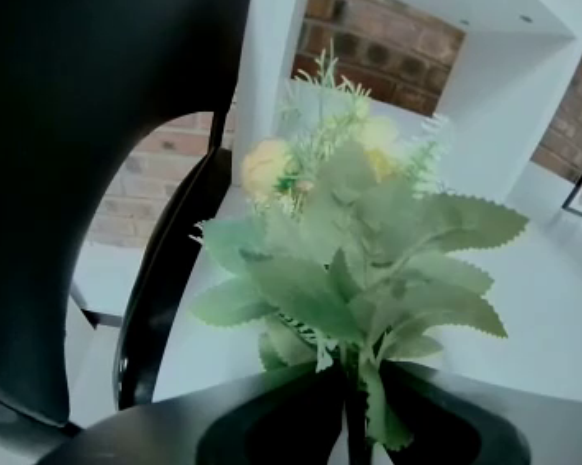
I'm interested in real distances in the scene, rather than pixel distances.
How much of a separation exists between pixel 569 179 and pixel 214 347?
100.3 cm

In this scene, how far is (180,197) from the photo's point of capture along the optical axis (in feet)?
0.83

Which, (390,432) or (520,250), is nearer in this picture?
(390,432)

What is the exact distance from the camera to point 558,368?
0.321 ft

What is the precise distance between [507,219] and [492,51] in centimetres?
33.0

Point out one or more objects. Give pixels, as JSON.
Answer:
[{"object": "leaves", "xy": [351, 262]}]

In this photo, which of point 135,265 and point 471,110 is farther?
point 135,265

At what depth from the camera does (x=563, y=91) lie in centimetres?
13.4

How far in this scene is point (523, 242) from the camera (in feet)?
0.76

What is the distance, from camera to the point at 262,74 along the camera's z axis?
16.6 cm

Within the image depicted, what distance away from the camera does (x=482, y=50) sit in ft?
0.78

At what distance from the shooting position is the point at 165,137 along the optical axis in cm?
49.5

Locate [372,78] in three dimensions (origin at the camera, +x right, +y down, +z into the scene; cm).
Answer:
(13.8, -29.3, 40.8)

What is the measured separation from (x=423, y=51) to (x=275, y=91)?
397mm

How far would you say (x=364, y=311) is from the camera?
0.274 feet

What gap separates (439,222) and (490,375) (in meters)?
0.11

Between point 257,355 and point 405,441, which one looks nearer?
point 405,441

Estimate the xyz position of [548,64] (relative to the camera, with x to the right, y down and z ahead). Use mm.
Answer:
(249, -185, 141)
